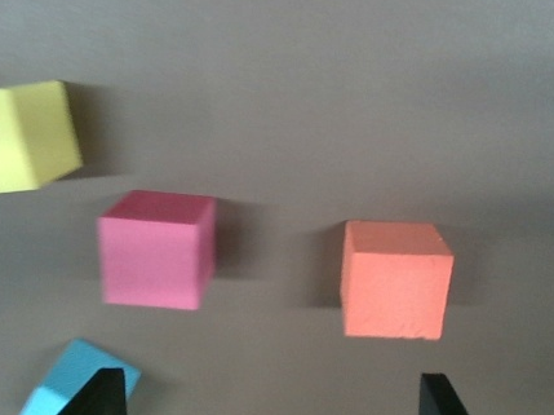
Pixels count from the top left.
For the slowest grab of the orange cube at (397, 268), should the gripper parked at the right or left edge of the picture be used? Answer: Left.
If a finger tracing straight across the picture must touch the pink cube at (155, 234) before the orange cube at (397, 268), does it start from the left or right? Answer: Left.
